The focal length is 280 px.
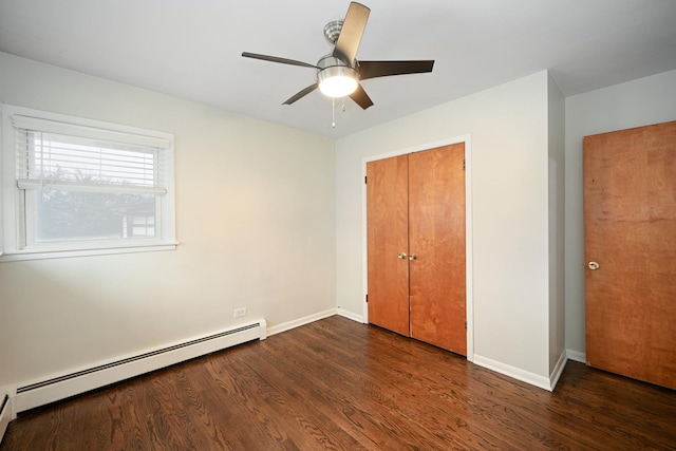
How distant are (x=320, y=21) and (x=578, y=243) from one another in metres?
2.93

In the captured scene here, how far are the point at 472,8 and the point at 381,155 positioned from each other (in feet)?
6.25

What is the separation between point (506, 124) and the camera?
2.42 metres

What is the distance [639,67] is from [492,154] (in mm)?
1163

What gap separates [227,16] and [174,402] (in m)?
2.66

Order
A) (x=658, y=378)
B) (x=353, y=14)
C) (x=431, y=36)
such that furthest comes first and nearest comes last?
(x=658, y=378) → (x=431, y=36) → (x=353, y=14)

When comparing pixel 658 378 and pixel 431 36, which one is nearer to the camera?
pixel 431 36

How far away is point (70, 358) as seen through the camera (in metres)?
2.18

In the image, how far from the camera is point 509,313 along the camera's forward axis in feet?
8.02

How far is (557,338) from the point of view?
2439 millimetres

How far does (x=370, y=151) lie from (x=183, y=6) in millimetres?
2394

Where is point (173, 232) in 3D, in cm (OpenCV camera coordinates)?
(-157, 7, 266)

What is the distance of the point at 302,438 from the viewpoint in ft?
5.76

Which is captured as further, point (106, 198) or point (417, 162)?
point (417, 162)

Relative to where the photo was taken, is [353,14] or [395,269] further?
[395,269]

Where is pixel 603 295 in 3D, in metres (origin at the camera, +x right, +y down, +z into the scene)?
(2.34, 0.61, 2.45)

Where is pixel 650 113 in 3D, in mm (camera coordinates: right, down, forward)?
(2578, -925, 2303)

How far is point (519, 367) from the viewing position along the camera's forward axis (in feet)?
7.79

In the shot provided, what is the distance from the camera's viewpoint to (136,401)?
211cm

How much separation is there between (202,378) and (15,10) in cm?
275

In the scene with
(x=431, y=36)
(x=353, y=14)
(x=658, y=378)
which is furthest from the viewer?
(x=658, y=378)

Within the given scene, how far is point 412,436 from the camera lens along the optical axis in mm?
1758

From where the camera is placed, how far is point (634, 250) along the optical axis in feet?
7.58
